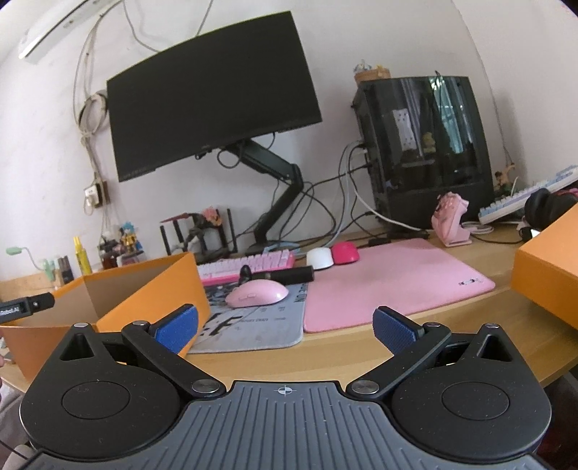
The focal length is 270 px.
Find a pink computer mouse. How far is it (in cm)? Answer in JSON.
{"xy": [257, 294], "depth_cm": 44.2}
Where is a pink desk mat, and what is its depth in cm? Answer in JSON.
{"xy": [394, 285], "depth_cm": 40.1}
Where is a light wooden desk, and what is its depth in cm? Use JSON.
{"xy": [347, 347], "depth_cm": 28.4}
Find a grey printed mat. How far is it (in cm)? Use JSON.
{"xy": [252, 325], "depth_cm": 38.2}
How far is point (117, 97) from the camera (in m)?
0.603
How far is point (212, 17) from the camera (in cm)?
74.8
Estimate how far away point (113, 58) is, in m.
0.812
